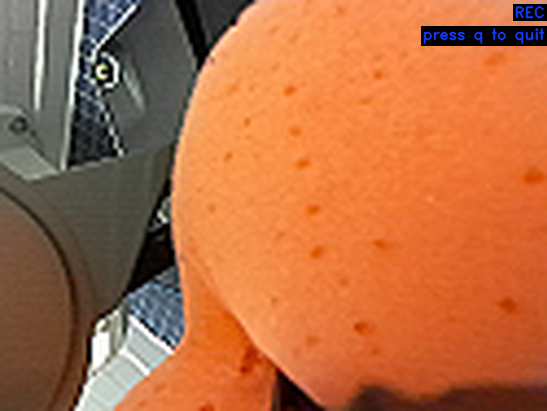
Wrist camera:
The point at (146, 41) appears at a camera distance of 59 centimetres.
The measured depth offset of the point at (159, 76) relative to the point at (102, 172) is 38 centimetres.
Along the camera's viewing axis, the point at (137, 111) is 63 centimetres out.
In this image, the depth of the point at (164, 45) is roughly 57 centimetres.
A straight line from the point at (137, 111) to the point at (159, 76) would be 8 centimetres long.
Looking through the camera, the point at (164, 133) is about 60 centimetres away.
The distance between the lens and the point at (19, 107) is 97 centimetres.
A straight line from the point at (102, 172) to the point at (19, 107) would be 99 centimetres long.
